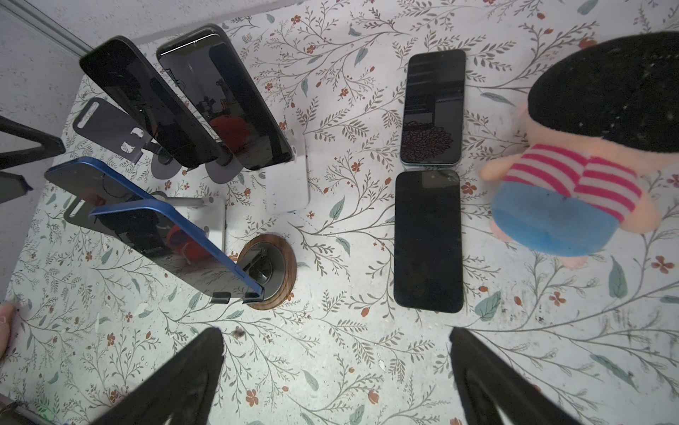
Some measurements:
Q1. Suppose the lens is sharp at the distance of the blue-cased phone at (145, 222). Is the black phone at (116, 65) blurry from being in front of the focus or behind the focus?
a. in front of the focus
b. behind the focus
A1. b. behind the focus

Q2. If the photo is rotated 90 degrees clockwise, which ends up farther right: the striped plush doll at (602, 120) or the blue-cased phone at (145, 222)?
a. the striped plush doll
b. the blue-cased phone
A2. a. the striped plush doll

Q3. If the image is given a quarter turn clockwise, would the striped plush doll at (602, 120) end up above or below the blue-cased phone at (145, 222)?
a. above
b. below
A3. b. below

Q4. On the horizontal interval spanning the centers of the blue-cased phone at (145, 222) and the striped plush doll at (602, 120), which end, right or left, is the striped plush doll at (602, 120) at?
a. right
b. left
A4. a. right

